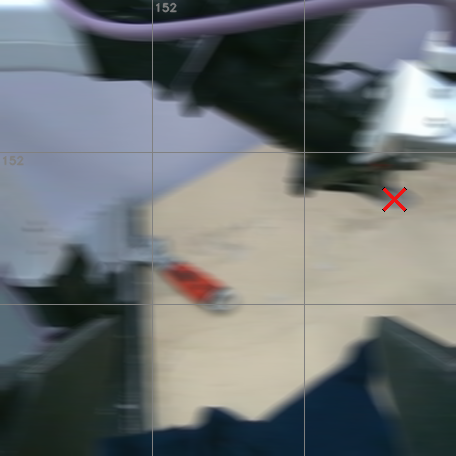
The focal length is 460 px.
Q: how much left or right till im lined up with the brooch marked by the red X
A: 14.1 centimeters to the right
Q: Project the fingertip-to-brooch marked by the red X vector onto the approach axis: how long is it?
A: approx. 24.5 centimeters
